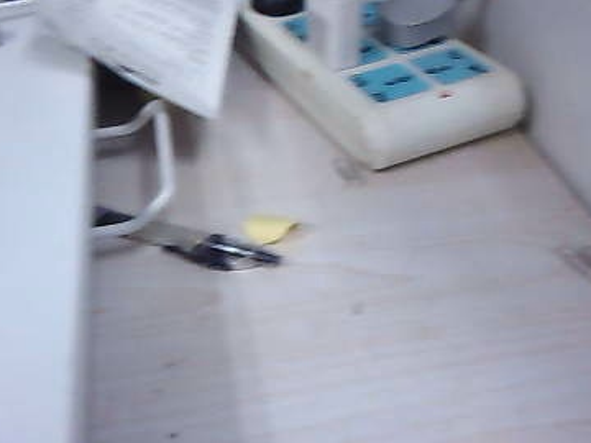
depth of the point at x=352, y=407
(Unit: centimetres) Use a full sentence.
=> Relative to the camera, the point at x=352, y=407 sits at a depth of 29.6 centimetres.
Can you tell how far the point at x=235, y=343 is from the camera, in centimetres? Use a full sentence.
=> Seen from the camera, the point at x=235, y=343 lies at a depth of 32.2 centimetres.
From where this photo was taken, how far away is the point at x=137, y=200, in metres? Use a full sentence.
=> The camera is separated from the point at x=137, y=200 by 0.398 metres.
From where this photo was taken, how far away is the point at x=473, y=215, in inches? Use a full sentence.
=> The point at x=473, y=215 has a depth from the camera of 15.5 inches.
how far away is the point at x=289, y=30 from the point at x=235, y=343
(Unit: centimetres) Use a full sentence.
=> Measured point to point, the point at x=235, y=343 and the point at x=289, y=30 are 23.6 centimetres apart.
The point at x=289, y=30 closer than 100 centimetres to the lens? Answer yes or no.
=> yes
